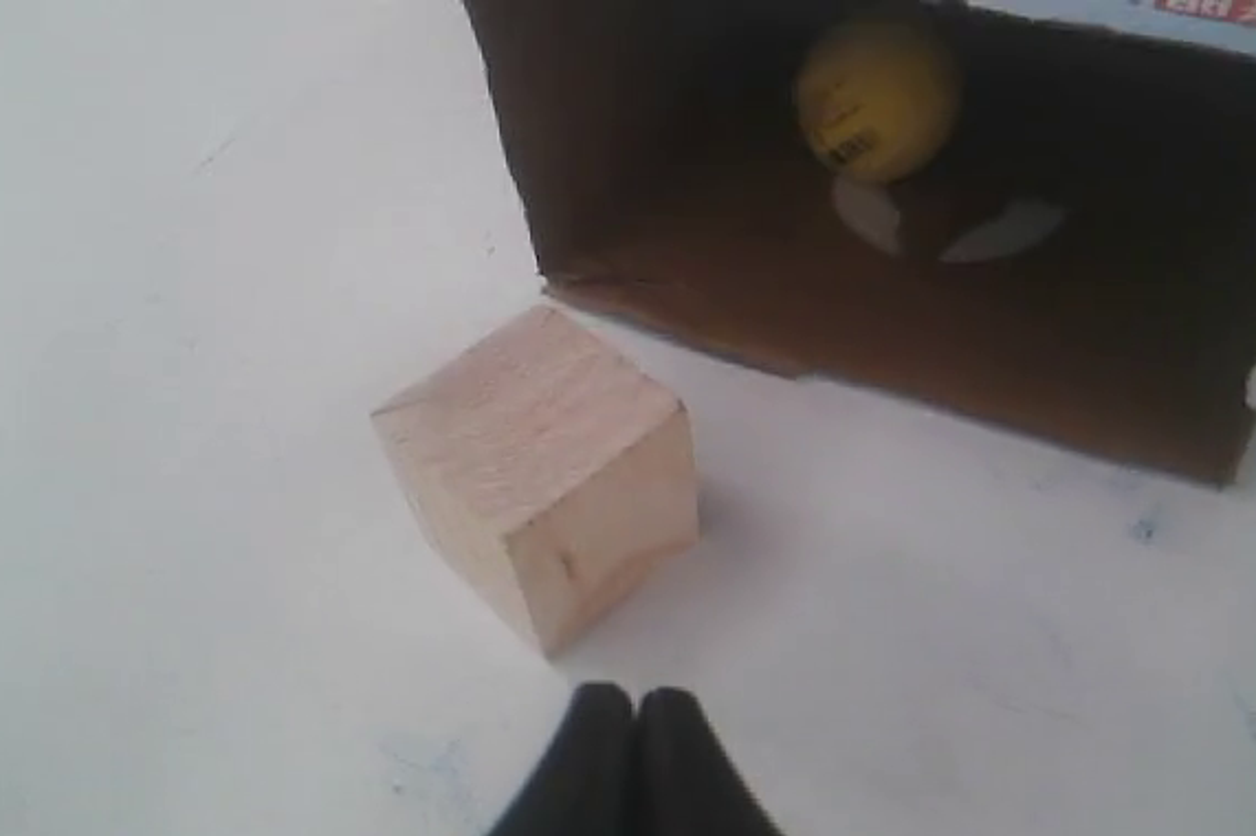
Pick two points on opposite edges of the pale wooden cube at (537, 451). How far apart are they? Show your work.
True span: about 8.3 cm
Edge pixels: (459, 355), (643, 580)
Span in the image = sqrt((643 - 459)^2 + (580 - 355)^2) = 291 px
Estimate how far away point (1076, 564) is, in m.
0.310
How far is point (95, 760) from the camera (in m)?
0.307
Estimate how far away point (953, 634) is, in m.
0.300
